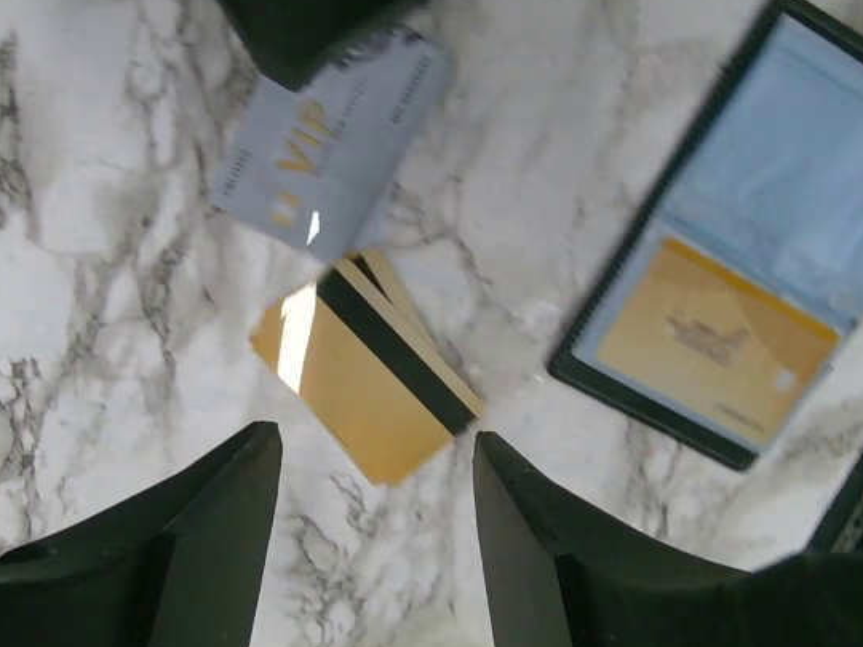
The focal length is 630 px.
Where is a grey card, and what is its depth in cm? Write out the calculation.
Position in the image: (314, 160)
Endpoints: (254, 91), (399, 161)
Size in pixels = √((399 − 254)² + (161 − 91)²) = 161 px
Physical size ≈ 5.9 cm
Distance from the camera = focal length × physical size / size in pixels = 630 × 5.9 / 161 = 23.1 cm
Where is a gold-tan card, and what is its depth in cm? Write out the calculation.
Position in the image: (700, 333)
Endpoints: (683, 404), (753, 284)
Size in pixels = √((753 − 683)² + (404 − 284)²) = 139 px
Physical size ≈ 5.4 cm
Distance from the camera = focal length × physical size / size in pixels = 630 × 5.4 / 139 = 24.5 cm
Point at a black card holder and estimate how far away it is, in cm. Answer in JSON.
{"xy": [564, 365], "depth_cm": 25.4}
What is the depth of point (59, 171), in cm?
23.6
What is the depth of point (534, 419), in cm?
26.6
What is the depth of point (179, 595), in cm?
8.8
